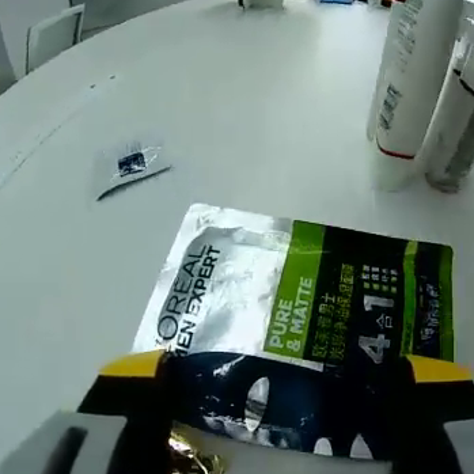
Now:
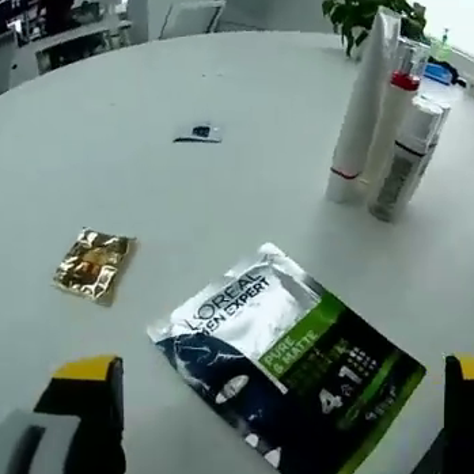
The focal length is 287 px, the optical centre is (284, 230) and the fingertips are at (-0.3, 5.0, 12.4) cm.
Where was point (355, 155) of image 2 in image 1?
[418, 124]
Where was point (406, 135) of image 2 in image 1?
out of view
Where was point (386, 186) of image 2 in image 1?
[459, 153]
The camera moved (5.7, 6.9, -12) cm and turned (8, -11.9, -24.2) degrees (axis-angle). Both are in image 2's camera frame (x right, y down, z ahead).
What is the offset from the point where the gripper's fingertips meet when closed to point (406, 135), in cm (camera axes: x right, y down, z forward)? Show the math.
Match in image 1: out of view, so can't triangulate
Estimated depth ≈ 21.5 cm
Right of the camera ≈ 10.3 cm
Down from the camera ≈ -8.0 cm
From the fingertips = (right, down, depth) - fingertips = (10.3, -8.0, 21.5) - (-0.3, 5.0, 12.4) = (10.6, -13.0, 9.1) cm
Is that point where the fingertips would close? no
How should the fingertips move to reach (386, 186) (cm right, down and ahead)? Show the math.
Match in image 1: (459, 153)
Lens distortion: too large to triangulate
Estimated depth ≈ 25.3 cm
Right of the camera ≈ 9.5 cm
Down from the camera ≈ -4.1 cm
From the fingertips = (right, down, depth) - fingertips = (9.5, -4.1, 25.3) - (-0.3, 5.0, 12.4) = (9.8, -9.1, 12.9) cm
Is that point where the fingertips would close? no
